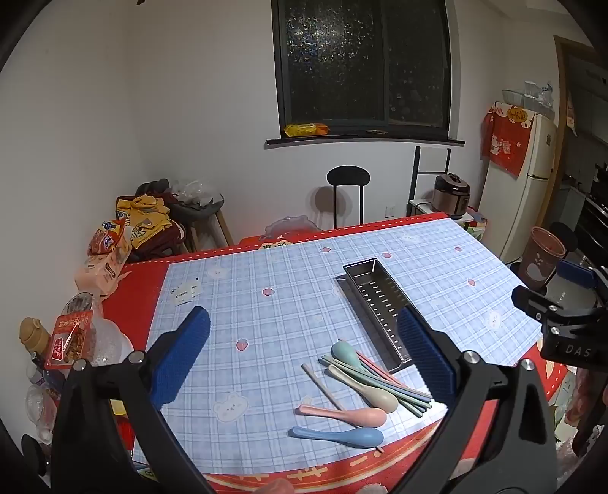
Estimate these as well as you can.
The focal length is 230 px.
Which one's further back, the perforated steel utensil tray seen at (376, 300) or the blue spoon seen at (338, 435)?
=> the perforated steel utensil tray
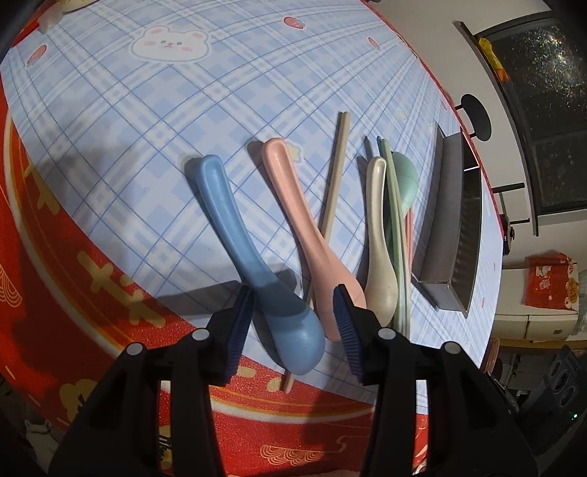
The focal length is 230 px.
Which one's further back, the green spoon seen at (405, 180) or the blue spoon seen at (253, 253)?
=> the green spoon
